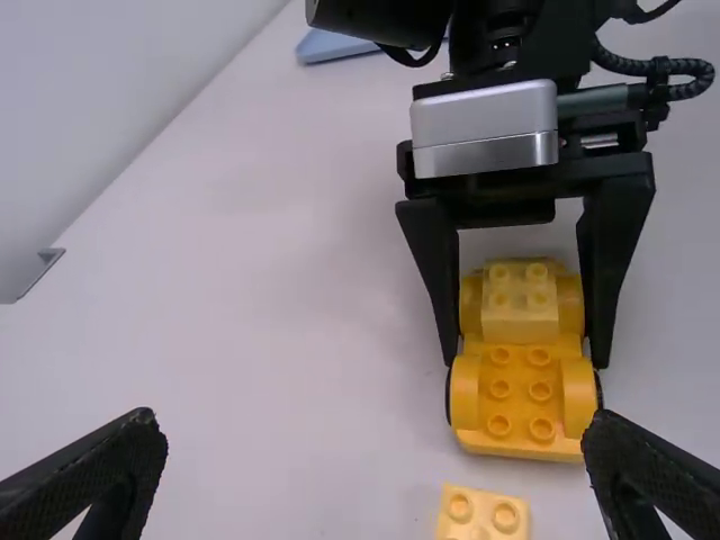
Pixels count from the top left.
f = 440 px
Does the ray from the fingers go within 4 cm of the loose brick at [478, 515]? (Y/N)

N

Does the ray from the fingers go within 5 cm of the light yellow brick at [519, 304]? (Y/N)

N

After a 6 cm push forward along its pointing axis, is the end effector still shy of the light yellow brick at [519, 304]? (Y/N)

Y

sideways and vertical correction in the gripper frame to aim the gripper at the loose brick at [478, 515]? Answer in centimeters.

right: 3.9; down: 7.6

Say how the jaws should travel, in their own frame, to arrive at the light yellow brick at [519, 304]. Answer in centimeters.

right: 6.5; down: 2.4; forward: 9.6

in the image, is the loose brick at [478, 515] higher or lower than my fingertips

lower

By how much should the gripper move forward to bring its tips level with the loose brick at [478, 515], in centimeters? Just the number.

3.4

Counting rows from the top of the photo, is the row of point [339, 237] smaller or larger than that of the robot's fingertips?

smaller

